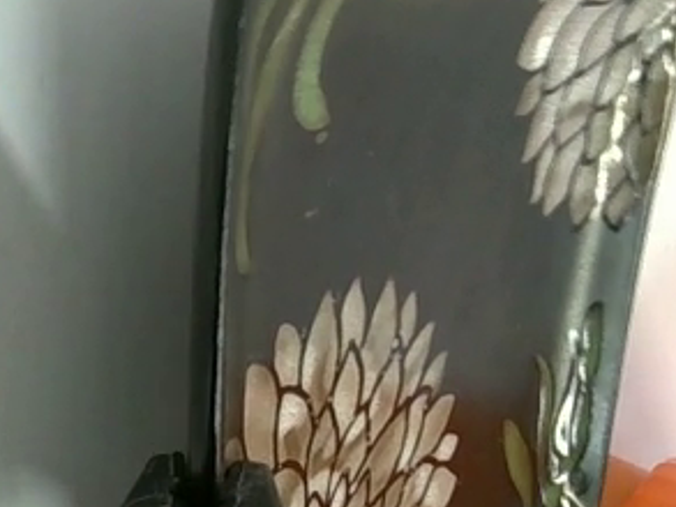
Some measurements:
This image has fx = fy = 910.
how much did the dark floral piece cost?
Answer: Can't tell from a photo.
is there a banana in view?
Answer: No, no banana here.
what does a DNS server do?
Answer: It translates domain names into IP addresses.
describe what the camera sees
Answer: A dark, glossy piece with pale petaled flowers and green leaf shapes sits next to a plain grey area, with black gripper tips at the bottom and some orange in the lower right corner.
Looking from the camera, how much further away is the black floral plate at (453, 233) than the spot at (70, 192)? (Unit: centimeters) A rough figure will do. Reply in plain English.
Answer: Around 6 centimetres, I think.
